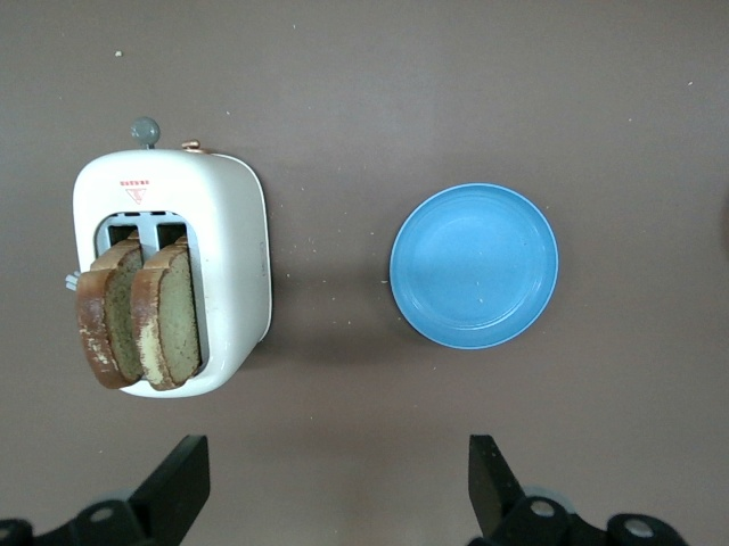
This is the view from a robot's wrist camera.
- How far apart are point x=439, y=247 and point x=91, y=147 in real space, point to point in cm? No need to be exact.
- 42 cm
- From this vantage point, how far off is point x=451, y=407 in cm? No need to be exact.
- 58 cm
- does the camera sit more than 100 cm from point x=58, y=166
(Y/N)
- N
